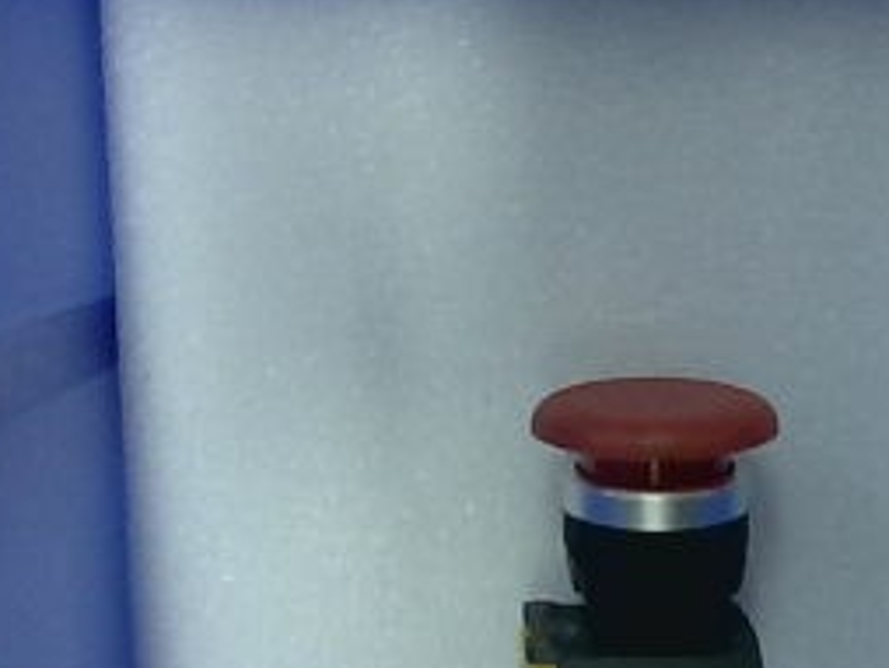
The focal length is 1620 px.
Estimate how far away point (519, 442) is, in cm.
27.1
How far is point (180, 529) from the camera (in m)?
0.27
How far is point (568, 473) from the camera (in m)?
0.27
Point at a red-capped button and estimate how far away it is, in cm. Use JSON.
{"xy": [645, 435], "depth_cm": 24.4}
